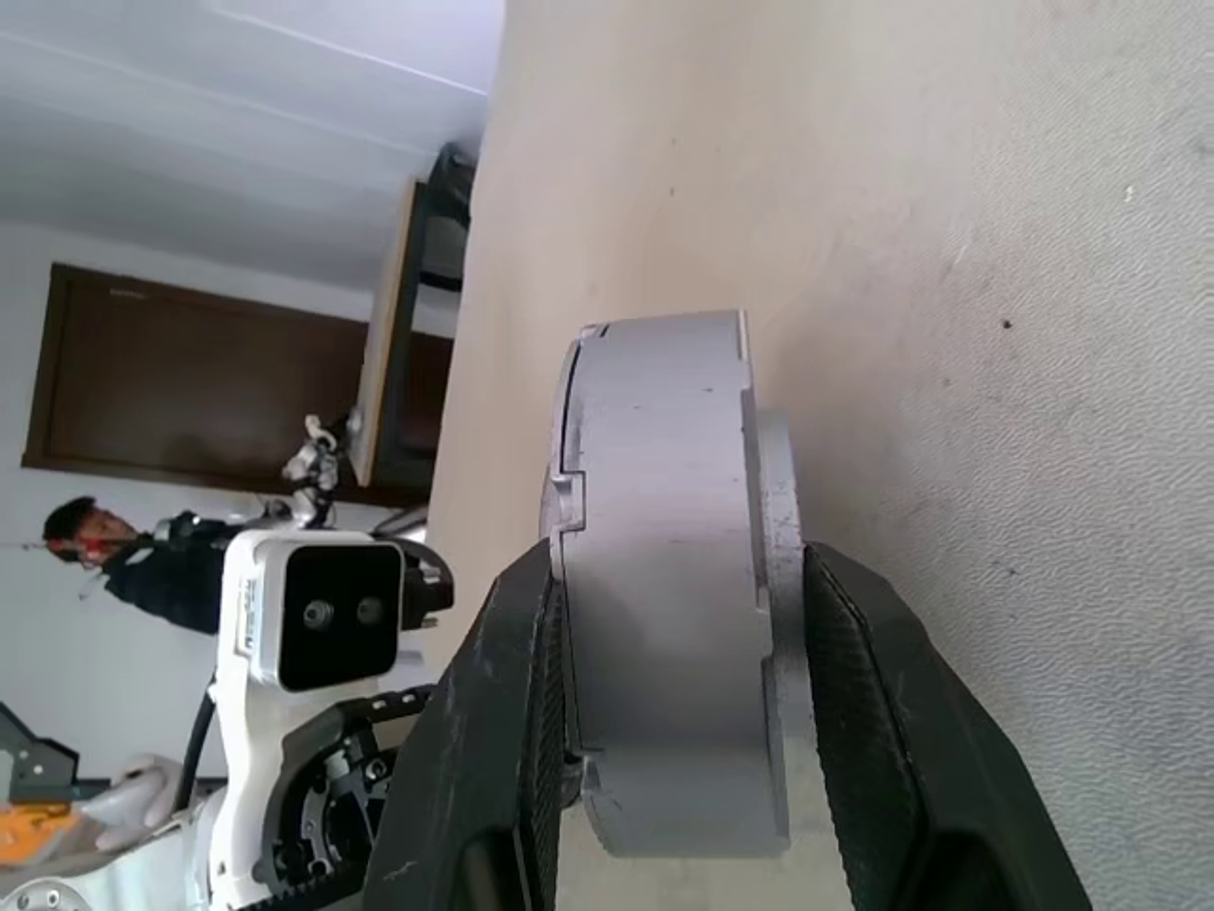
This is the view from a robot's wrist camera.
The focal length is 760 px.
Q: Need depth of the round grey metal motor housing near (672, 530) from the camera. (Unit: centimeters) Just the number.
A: 9
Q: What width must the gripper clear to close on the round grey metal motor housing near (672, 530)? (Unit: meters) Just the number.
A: 0.03
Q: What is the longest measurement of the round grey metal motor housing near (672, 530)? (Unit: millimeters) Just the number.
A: 76
